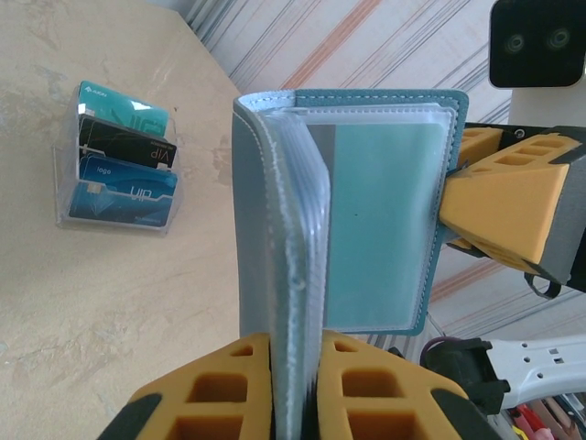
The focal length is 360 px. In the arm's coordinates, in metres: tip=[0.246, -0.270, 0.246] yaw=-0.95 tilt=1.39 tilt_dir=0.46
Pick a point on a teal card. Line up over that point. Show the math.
Teal card: at (380, 225)
Going straight down, the gripper lands: below the image
Gap right in the image ~ 0.022 m
Gap up in the image ~ 0.046 m
Image right, in the arm's axes = (cos(yaw), sin(yaw)) = (cos(-0.95), sin(-0.95)) = (0.582, -0.813)
Image up, in the arm's axes = (-sin(yaw), cos(yaw)) = (0.813, 0.582)
Move = gap right * image right + gap up * image up = 0.022 * (0.582, -0.813) + 0.046 * (0.813, 0.582) = (0.050, 0.009) m
Target = tip + move = (0.246, -0.270) + (0.050, 0.009) = (0.296, -0.261) m
Distance to move = sqrt(0.050**2 + 0.009**2) = 0.051 m
Lined up before the move (within 0.02 m)? 0.051 >= 0.02, so no
